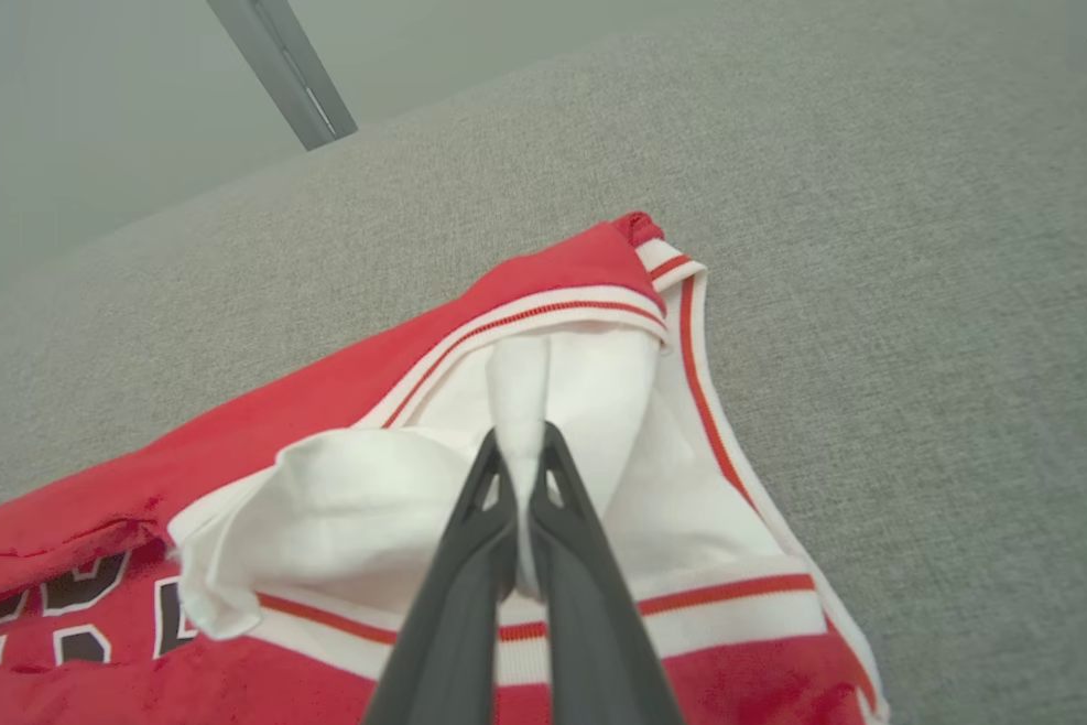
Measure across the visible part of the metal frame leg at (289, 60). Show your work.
True size ≈ 7.3 cm
Opposite edges: (260, 80), (312, 45)
Size in pixels = √((312 - 260)² + (80 - 45)²) = 63 px
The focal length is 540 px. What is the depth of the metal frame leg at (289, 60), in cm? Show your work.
Depth = focal length · true size / size in pixels = 540 · 7.3 / 63 = 62.6 cm
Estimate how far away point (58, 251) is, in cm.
77.3
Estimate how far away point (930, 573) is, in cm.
12.5
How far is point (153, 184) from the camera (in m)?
0.706
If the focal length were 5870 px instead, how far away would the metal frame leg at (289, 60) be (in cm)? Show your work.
Depth = focal length · true size / size in pixels = 5870 · 7.3 / 63 = 680.2 cm
